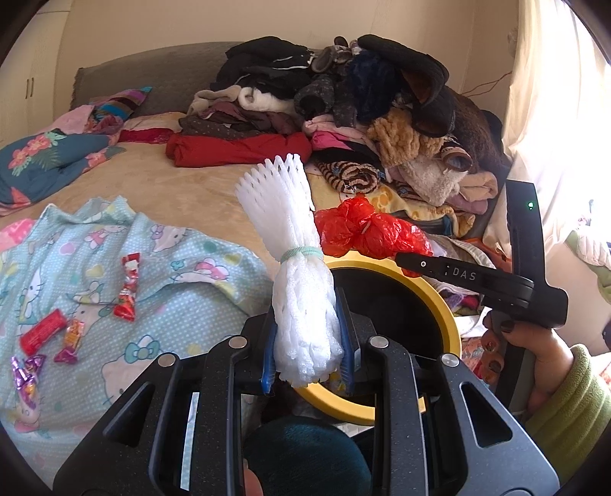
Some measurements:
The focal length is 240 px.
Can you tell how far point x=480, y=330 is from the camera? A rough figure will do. Looks like 48 centimetres.
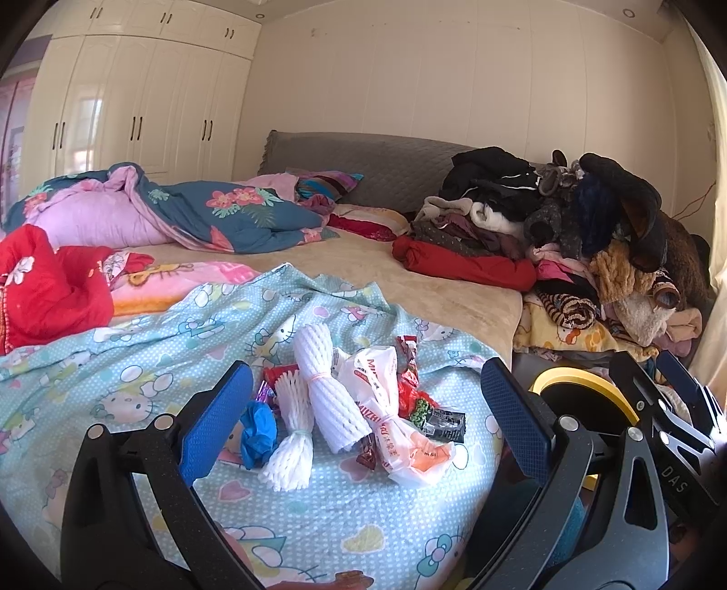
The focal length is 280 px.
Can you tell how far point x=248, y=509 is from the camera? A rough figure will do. Looks like 17 centimetres.
